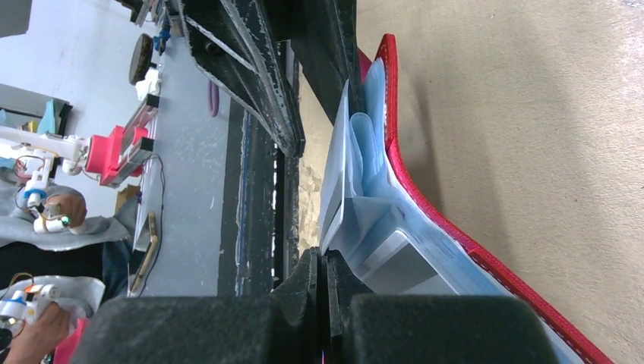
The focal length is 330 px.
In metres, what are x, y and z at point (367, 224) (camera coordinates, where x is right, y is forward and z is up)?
(0.014, 0.119, -0.014)

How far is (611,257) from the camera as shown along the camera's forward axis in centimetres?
13.1

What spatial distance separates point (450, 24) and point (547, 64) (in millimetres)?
68

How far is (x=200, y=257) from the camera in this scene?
17.15 inches

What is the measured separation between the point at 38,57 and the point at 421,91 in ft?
10.073

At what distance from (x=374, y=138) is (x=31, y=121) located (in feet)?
9.672

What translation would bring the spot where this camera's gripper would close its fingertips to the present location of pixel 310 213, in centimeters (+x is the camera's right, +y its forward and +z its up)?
(-1.4, 13.7, 0.3)

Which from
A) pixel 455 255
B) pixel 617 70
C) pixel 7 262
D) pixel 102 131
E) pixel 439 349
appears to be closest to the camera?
pixel 439 349

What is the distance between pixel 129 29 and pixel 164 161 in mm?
2649

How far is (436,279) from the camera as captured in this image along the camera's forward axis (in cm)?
11.2

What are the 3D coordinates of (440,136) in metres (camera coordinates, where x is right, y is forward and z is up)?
(0.068, 0.199, 0.030)

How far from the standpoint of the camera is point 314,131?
0.298m

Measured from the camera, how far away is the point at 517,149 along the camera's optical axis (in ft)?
0.536

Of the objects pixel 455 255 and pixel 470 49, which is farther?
pixel 470 49

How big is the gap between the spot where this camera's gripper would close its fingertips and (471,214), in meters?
0.085

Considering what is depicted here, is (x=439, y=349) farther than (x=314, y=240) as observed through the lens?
No

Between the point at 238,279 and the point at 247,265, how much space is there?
0.072 feet

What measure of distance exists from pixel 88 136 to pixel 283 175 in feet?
8.753

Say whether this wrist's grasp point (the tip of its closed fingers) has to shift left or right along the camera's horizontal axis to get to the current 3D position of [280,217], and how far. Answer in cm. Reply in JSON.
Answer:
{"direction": "left", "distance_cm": 4.4}

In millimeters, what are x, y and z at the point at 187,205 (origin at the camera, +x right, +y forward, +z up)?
(-214, 502, -28)

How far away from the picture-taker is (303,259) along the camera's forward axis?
0.415ft

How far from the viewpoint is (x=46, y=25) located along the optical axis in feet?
7.705

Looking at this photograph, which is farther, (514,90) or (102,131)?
(102,131)

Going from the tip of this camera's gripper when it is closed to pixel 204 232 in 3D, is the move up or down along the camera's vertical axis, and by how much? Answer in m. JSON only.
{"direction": "down", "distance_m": 0.035}

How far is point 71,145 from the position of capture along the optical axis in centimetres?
92.1

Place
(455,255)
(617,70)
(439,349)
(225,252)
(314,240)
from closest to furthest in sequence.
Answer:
(439,349) < (455,255) < (617,70) < (314,240) < (225,252)

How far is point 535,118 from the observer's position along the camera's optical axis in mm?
159
